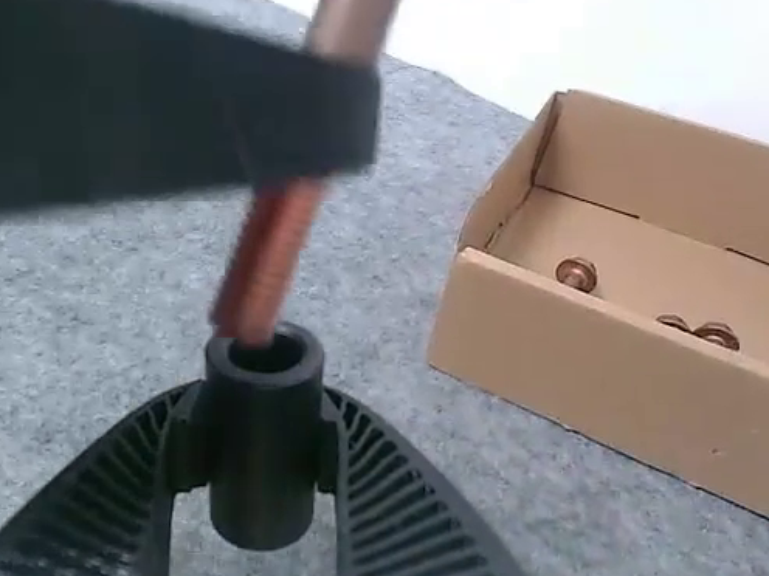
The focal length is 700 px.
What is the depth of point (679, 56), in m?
0.437
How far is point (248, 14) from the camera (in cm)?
60.9
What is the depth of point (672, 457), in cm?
28.2
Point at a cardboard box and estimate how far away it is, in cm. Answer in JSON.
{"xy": [667, 202], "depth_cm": 40.9}
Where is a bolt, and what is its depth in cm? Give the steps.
Position in the image: (574, 271)
Edge pixels: (559, 265), (596, 280)
Size in the image = sqrt((596 - 559)^2 + (280 - 265)^2) = 40 px
Physical size ≈ 1.9 cm
Distance = focal length * physical size / size in the image = 700 * 1.9 / 40 = 33.2 cm
